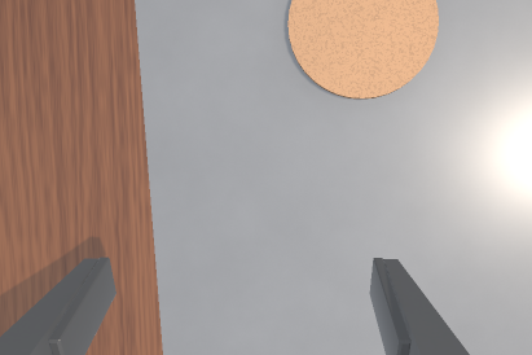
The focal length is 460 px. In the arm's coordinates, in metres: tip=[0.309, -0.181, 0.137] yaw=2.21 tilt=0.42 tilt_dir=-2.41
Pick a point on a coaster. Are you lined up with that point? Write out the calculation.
Coaster: at (363, 26)
Where the gripper would land: (279, 213)
Gap right in the image ≈ 0.052 m
Gap up in the image ≈ 0.119 m
Image right, in the arm's axes = (cos(yaw), sin(yaw)) = (cos(2.21), sin(2.21)) = (-0.597, 0.803)
Image up, in the arm's axes = (-sin(yaw), cos(yaw)) = (-0.803, -0.597)
Move = gap right × image right + gap up × image up = 0.052 × (-0.597, 0.803) + 0.119 × (-0.803, -0.597) = (-0.127, -0.029) m
New position = tip + move = (0.309, -0.181) + (-0.127, -0.029) = (0.182, -0.210) m
Distance to move = √((-0.127)² + (-0.029)²) = 0.130 m
Lined up (within 0.02 m)? 0.130 ≥ 0.02, so no
